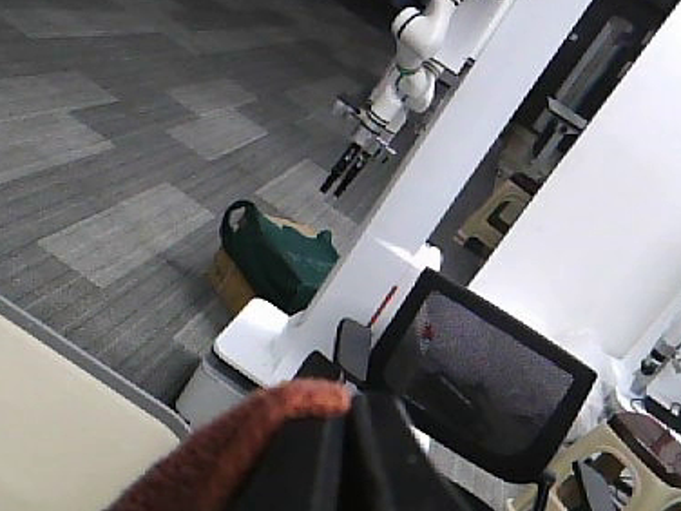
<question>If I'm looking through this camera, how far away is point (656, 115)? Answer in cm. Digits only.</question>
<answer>314.1</answer>
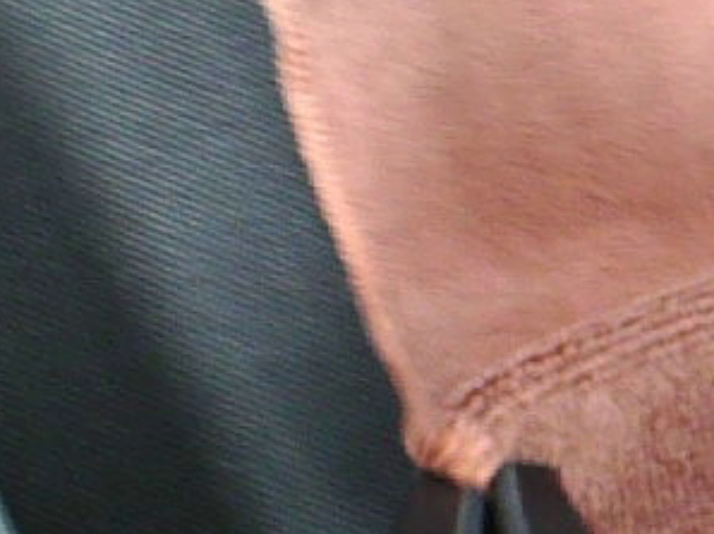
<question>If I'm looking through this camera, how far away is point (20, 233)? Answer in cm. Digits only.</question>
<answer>24.8</answer>
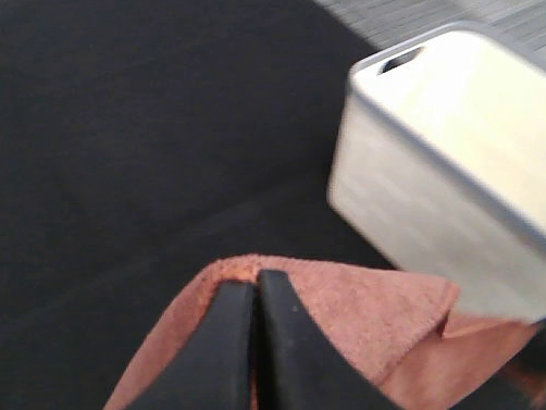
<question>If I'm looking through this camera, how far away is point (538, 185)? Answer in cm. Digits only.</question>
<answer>67.8</answer>
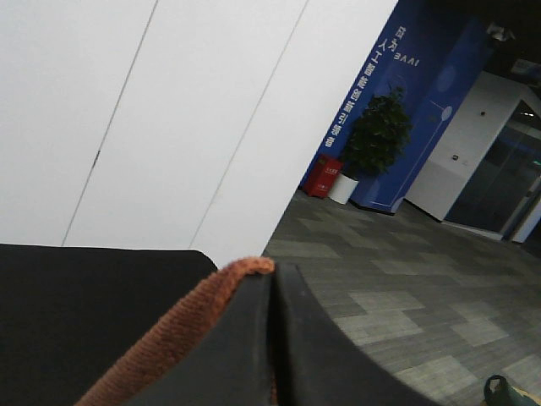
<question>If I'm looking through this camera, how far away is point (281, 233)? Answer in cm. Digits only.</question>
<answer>330.1</answer>
